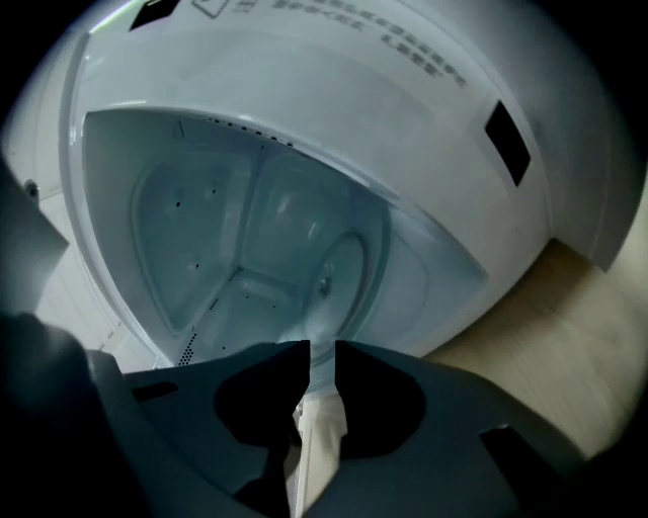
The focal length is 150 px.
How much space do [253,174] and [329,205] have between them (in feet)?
0.460

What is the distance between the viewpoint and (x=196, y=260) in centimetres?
19.6

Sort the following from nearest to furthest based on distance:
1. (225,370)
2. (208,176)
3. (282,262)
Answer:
(225,370), (208,176), (282,262)

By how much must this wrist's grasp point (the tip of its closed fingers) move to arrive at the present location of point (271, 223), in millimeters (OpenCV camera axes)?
(-91, -138, 181)

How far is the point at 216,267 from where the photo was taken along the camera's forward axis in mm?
253

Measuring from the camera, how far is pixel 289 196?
258 mm

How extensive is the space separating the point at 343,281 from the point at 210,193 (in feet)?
0.698

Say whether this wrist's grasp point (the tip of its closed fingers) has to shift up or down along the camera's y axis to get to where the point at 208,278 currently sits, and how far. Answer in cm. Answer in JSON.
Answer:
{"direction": "up", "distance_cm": 3.1}

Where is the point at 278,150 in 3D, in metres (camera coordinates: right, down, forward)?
(-0.069, -0.190, 0.210)

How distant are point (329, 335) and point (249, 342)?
6.28 inches

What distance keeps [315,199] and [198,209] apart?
184 millimetres

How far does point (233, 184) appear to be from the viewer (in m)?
0.196

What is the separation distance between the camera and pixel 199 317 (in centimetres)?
20.8

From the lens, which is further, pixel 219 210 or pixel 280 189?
pixel 280 189

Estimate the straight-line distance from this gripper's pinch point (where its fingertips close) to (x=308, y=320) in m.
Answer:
0.138

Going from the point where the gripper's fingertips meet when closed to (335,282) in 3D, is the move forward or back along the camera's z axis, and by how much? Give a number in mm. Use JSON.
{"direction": "forward", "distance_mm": 93}

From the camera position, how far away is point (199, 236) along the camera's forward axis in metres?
0.187

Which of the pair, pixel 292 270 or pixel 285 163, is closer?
pixel 285 163

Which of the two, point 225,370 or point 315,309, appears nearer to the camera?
point 225,370

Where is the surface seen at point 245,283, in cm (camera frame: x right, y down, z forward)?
(-17.3, 4.0, 32.7)

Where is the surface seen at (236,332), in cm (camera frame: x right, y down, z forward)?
(-14.7, 11.4, 23.3)

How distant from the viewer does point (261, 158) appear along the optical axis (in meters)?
0.208

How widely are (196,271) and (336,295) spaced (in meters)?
0.216

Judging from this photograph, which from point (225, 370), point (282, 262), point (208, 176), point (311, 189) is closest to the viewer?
point (225, 370)

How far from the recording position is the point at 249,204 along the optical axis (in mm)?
259

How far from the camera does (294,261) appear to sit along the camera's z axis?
0.330m
